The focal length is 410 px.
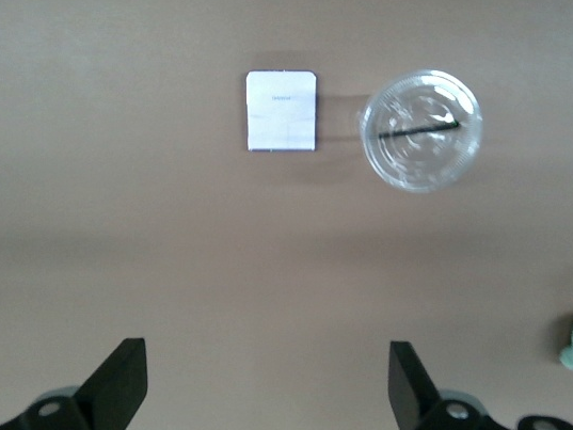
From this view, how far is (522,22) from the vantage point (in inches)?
17.40

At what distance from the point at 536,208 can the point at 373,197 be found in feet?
0.678

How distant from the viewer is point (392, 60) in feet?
1.477

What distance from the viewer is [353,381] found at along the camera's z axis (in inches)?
22.10

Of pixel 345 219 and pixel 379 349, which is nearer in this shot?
pixel 345 219

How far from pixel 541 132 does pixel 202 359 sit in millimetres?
506

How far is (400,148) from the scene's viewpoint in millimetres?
348

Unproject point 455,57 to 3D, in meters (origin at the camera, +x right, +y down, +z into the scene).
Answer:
(0.190, -0.178, 0.451)

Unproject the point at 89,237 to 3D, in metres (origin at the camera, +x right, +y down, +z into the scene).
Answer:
(-0.234, 0.026, 0.496)

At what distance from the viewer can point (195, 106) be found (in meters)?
0.459

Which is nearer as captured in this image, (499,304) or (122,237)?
(122,237)

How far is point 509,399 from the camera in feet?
1.895

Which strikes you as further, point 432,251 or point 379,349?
point 379,349

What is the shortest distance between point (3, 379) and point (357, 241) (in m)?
0.486

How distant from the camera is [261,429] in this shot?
57.7 cm

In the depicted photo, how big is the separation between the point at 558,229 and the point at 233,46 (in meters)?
0.456

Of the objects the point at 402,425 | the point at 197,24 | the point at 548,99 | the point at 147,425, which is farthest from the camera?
the point at 147,425

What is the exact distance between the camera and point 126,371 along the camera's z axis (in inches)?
5.35

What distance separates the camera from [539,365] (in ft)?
1.850

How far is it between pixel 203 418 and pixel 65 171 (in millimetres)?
367

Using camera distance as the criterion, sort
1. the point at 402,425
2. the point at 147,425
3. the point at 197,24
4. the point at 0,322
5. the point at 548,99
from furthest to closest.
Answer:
the point at 147,425 → the point at 0,322 → the point at 548,99 → the point at 197,24 → the point at 402,425

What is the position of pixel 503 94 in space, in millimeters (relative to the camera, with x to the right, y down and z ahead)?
(251, -140, 463)

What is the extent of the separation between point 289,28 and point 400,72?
0.434ft
